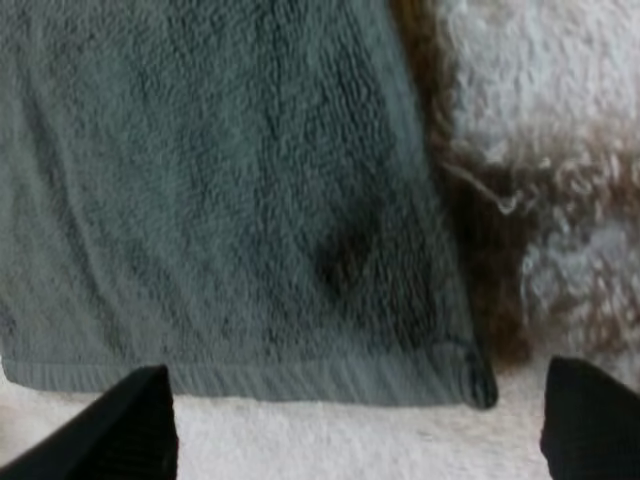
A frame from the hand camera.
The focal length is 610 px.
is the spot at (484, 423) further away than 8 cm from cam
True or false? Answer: true
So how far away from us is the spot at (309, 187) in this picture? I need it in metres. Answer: 0.146 m
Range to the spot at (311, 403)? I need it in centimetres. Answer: 19.3 cm
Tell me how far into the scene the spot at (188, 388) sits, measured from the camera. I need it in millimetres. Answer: 229 mm
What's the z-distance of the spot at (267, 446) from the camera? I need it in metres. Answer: 0.219 m
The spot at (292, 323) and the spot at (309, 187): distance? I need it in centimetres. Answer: 4.6 cm
